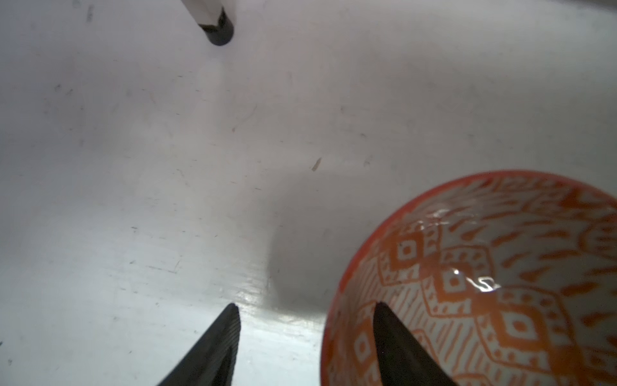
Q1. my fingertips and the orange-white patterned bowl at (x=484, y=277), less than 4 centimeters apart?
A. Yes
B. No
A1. B

